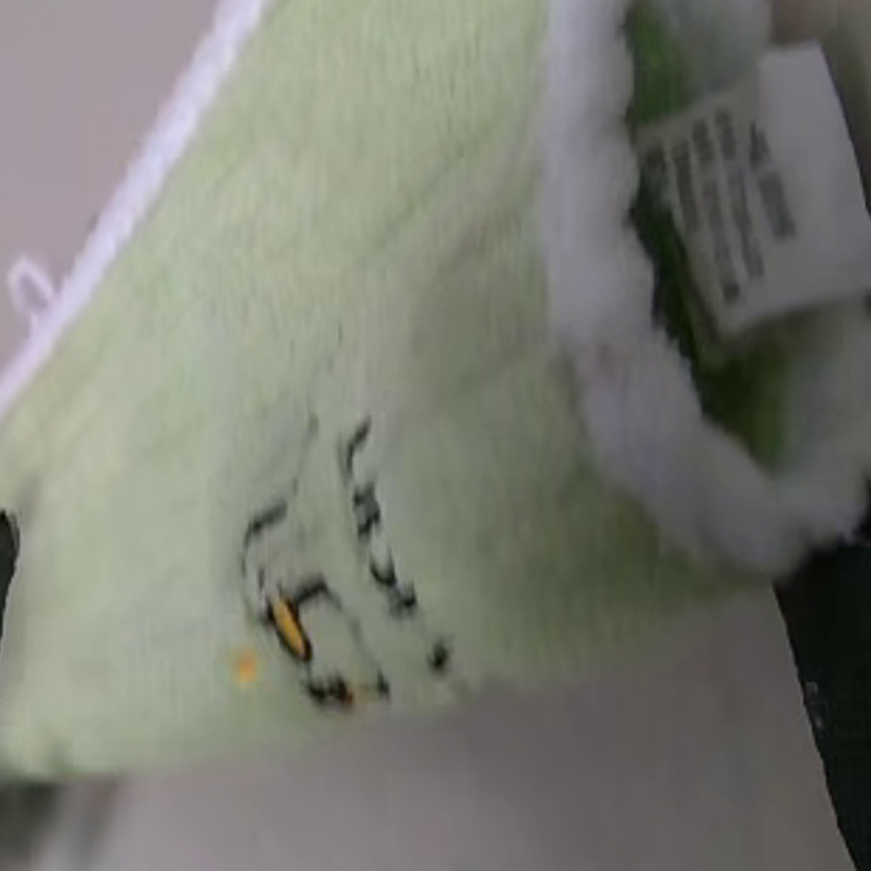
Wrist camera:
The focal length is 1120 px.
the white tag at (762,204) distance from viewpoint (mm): 82
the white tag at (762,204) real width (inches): 0.5
